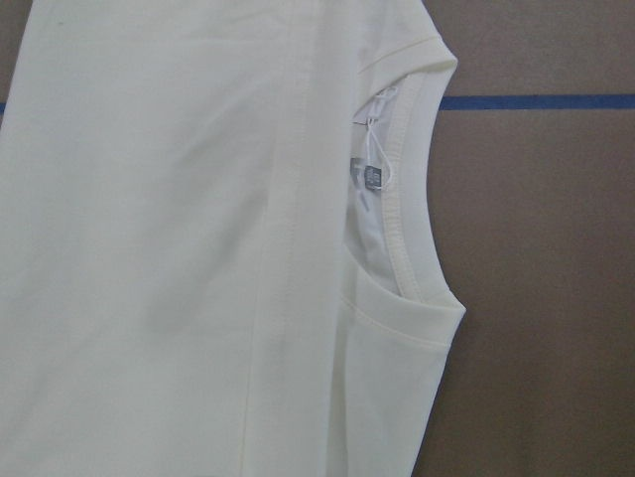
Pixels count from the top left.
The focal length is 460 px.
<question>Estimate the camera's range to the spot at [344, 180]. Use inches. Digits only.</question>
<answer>11.4</answer>
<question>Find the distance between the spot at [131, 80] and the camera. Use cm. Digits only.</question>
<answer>33.5</answer>
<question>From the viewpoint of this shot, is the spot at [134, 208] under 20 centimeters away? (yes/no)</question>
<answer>no</answer>
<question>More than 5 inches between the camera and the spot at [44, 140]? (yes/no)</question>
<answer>yes</answer>
